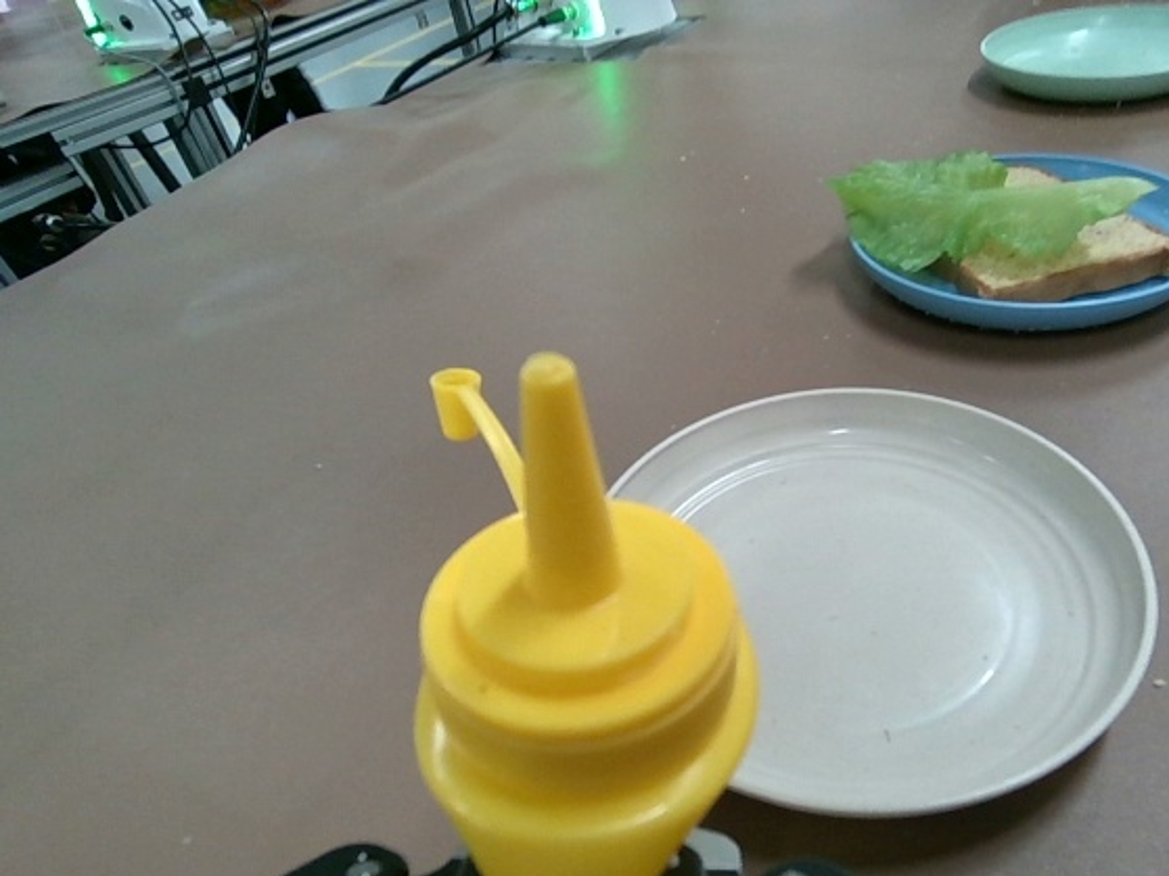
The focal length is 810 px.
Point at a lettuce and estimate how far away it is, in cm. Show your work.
Position in the image: (912, 210)
Edges: (848, 218), (1146, 194)
Size in the image = sqrt((1146 - 848)^2 + (218 - 194)^2) = 299 px
True size ≈ 15.1 cm
Depth = focal length * true size / size in the image = 810 * 15.1 / 299 = 40.9 cm
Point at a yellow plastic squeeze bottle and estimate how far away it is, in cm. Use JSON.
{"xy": [588, 699], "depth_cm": 9.3}
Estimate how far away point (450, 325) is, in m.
0.51
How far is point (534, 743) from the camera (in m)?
0.09
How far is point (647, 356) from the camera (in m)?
0.45
